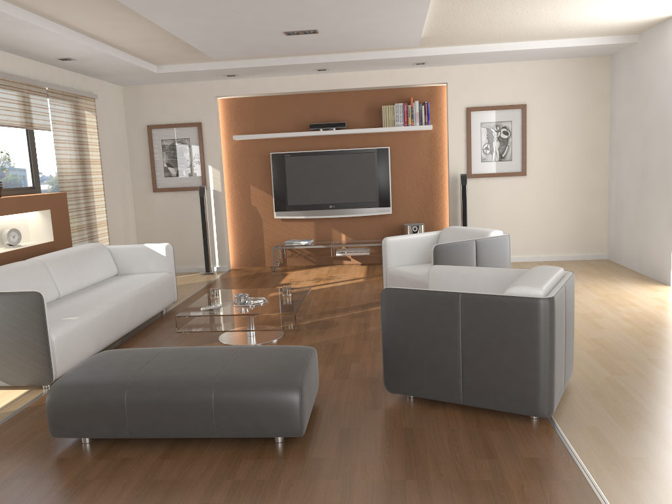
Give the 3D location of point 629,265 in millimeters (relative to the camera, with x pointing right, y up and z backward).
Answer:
(3409, -157, -6771)

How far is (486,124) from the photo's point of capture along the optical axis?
7328 mm

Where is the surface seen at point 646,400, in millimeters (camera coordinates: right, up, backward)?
(1683, -805, -3151)

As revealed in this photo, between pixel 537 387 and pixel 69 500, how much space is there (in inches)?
86.1

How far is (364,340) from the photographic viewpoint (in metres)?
4.48

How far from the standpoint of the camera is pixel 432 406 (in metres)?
3.21

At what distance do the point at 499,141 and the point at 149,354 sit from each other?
5.51 m

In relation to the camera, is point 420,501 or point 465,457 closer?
point 420,501

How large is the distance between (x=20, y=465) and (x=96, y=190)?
4.64 m

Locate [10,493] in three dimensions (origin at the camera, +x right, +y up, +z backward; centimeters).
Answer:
(-141, -104, -252)

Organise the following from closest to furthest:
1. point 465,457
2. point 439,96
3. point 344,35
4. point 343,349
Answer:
point 465,457, point 343,349, point 344,35, point 439,96

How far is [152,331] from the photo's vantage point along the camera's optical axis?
5.04 m

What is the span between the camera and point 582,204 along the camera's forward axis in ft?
24.2

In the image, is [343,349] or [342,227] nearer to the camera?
[343,349]

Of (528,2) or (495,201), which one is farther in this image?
(495,201)

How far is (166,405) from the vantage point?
2.79 meters

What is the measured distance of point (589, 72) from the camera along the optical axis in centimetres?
714

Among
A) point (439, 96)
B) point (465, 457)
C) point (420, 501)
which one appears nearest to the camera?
point (420, 501)

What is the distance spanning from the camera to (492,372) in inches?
117

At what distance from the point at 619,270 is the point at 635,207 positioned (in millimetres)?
739

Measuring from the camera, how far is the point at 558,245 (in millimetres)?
7481

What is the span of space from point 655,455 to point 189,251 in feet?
21.0

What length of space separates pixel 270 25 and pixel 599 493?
4.11 m
